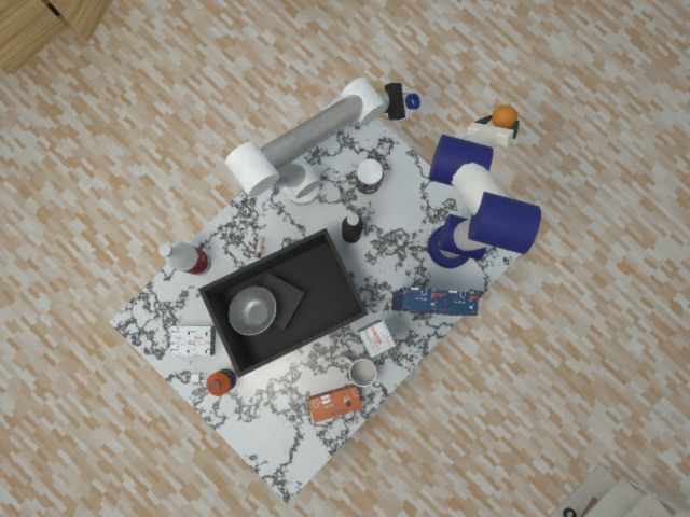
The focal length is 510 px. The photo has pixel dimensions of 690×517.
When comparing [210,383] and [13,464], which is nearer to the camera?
[210,383]

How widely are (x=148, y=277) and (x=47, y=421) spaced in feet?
2.419

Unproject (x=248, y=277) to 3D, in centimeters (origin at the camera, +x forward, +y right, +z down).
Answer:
(149.3, -28.3, 5.5)

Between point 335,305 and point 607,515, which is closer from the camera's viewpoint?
point 335,305

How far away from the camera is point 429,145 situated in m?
2.324

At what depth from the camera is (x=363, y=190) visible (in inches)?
59.63

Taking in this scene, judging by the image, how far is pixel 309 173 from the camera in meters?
1.406

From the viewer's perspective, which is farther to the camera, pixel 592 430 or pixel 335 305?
pixel 592 430

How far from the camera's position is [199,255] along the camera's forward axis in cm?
141.2

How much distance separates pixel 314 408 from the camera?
55.93 inches

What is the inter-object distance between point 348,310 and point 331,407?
283 mm

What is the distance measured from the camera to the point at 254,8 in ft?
7.862

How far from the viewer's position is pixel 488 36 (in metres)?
2.386

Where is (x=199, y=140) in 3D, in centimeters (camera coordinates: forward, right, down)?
(232.2, -66.1, -53.8)

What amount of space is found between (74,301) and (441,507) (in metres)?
1.814

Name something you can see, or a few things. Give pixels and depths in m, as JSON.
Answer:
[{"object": "box", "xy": [284, 299], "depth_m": 1.472}, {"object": "bottle", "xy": [352, 228], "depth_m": 1.372}, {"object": "mug", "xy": [361, 371], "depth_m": 1.501}]

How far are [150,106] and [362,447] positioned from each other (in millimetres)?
1800

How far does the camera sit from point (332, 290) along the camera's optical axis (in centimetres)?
152.8
